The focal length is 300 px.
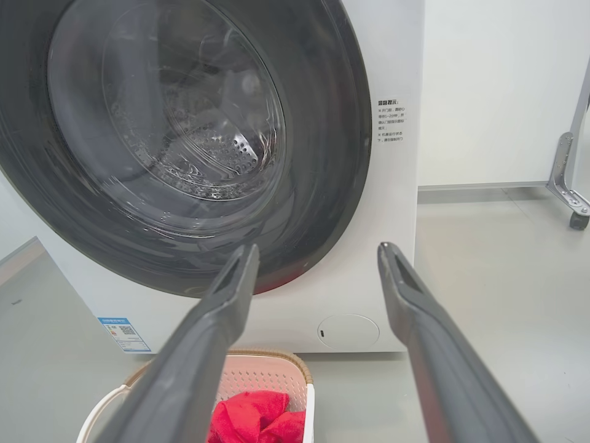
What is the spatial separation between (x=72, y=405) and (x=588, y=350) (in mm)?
1014

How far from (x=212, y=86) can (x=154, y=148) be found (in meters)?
0.136

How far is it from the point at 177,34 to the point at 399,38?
0.812 ft

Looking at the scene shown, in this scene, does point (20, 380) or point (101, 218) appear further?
point (20, 380)

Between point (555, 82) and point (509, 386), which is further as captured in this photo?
point (555, 82)

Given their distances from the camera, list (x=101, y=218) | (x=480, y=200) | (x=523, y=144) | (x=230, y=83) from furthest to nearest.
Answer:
(x=480, y=200), (x=523, y=144), (x=101, y=218), (x=230, y=83)

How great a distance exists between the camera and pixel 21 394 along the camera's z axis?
657mm

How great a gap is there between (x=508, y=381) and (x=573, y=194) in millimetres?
718

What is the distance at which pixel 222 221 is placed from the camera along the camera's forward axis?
0.455 metres

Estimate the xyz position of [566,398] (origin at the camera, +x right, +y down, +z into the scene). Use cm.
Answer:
(44.2, 28.7, 40.9)

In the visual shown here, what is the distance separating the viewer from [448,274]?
724mm

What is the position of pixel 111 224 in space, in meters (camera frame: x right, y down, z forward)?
(-0.270, 0.005, 0.473)

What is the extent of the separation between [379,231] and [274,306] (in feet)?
0.768

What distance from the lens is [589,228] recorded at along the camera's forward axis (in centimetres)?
75.7

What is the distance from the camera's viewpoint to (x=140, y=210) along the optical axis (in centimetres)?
47.9

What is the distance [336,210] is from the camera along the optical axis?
0.387 metres

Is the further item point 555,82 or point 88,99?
point 555,82

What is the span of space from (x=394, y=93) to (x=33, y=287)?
1264 millimetres

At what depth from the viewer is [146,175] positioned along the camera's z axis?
486mm

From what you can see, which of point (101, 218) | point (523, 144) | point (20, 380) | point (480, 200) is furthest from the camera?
point (480, 200)

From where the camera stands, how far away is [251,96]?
0.393m

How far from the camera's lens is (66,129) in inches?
17.20

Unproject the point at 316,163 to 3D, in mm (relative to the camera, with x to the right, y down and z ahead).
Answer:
(27, -70, 369)
